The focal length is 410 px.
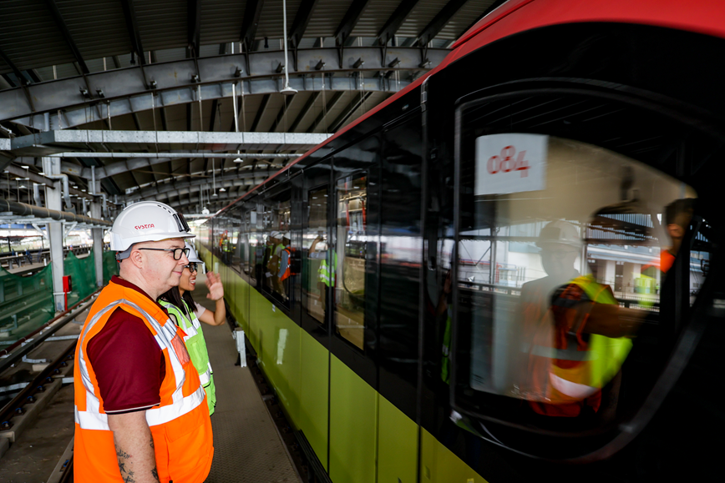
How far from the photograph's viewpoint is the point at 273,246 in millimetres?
5387

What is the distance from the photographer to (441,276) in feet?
5.69

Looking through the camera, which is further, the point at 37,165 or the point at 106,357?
the point at 37,165

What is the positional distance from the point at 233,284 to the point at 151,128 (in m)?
7.57

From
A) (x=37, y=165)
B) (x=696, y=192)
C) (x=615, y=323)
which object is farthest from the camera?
(x=37, y=165)

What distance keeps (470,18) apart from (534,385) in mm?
8404

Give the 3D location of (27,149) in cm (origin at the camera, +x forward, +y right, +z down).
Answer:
(733, -597, -164)

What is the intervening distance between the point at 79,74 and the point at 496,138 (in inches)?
366

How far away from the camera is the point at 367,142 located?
2.53m

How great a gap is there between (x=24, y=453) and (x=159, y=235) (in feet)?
16.0

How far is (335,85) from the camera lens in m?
10.4

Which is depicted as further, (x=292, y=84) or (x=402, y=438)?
(x=292, y=84)

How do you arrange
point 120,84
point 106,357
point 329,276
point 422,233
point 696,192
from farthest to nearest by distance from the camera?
point 120,84, point 329,276, point 422,233, point 106,357, point 696,192

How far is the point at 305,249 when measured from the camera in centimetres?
392

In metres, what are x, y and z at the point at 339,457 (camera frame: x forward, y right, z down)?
(2.92, -0.16, 1.53)

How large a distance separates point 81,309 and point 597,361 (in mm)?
14197

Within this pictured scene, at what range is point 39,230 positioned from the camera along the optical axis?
27.8 meters

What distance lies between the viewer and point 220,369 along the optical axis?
6750mm

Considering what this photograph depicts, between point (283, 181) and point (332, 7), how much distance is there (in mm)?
4345

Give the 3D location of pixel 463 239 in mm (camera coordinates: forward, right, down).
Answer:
(1620, 399, -7)

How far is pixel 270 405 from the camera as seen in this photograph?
551 centimetres

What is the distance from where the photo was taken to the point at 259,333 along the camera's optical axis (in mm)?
6578

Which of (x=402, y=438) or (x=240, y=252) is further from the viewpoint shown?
(x=240, y=252)
